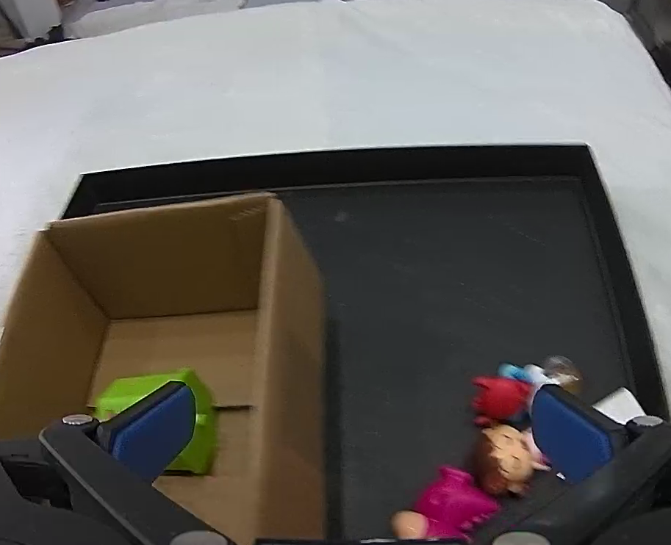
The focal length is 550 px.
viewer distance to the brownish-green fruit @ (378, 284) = Not found.
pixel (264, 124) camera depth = 49.6 cm.
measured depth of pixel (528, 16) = 56.3 cm.
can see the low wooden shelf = No.
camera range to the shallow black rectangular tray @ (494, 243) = 36.8 cm.
